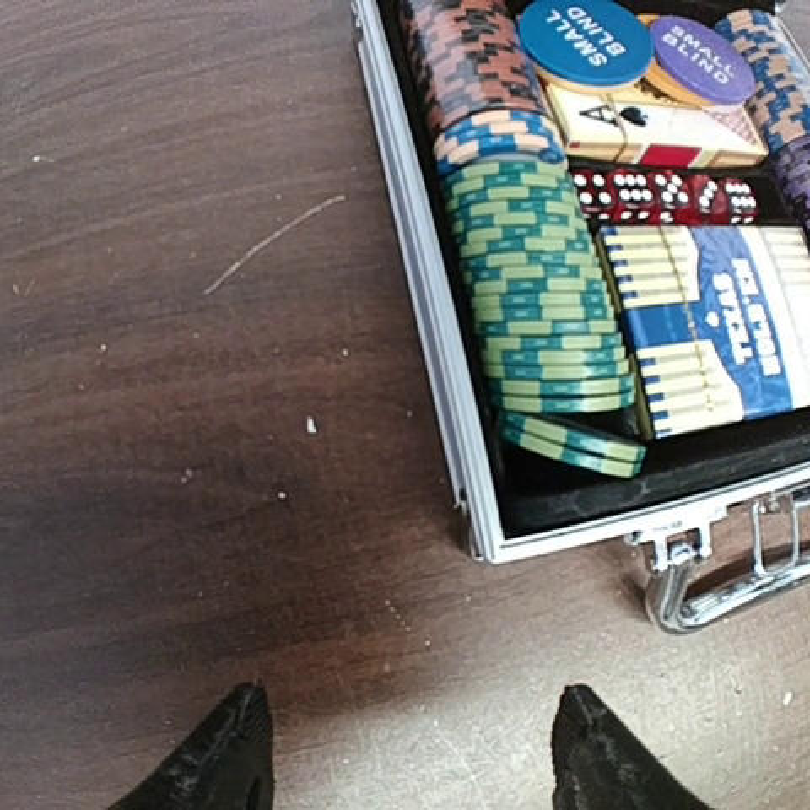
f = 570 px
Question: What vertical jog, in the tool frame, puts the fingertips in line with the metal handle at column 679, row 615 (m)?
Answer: You'd move 0.027 m down.

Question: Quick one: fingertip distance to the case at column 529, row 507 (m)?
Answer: Roughly 0.056 m.

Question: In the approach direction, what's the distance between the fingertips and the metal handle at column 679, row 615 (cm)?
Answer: Around 5.0 cm forward.

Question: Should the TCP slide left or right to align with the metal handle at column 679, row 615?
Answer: I'm going with right.

